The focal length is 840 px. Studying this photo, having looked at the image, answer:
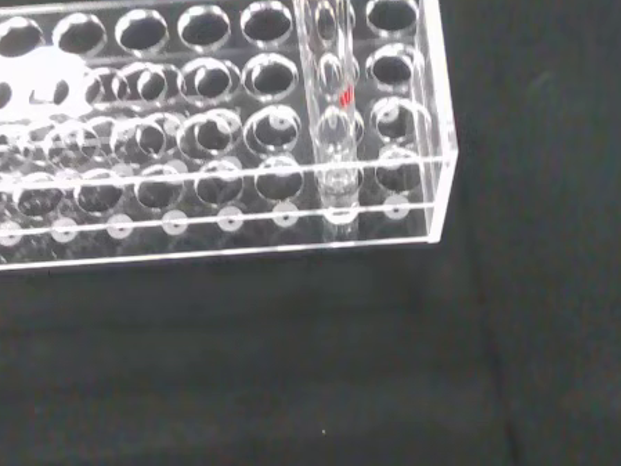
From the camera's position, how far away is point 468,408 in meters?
0.337

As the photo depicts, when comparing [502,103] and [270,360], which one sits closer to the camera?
[270,360]

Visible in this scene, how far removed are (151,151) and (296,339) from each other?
0.363 ft

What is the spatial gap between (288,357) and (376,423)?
0.046 metres

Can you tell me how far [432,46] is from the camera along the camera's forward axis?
342 millimetres

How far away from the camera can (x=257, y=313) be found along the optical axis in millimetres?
359

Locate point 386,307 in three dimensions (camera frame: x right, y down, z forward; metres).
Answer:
(0.032, 0.032, 0.357)

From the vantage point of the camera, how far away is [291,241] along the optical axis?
14.66 inches

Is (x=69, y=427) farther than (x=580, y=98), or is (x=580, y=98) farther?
(x=580, y=98)

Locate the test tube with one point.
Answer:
[325,65]

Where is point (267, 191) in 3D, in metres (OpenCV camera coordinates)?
(-0.019, -0.019, 0.379)

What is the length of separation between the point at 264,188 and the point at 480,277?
0.103 m

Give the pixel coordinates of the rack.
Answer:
(136,219)

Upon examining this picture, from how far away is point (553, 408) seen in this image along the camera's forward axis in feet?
1.102

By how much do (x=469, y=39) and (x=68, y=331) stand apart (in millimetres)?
234

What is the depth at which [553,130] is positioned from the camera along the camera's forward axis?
39.4 centimetres

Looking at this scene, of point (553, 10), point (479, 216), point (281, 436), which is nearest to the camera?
point (281, 436)

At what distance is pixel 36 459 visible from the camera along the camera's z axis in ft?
1.098

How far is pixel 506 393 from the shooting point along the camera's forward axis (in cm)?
33.9
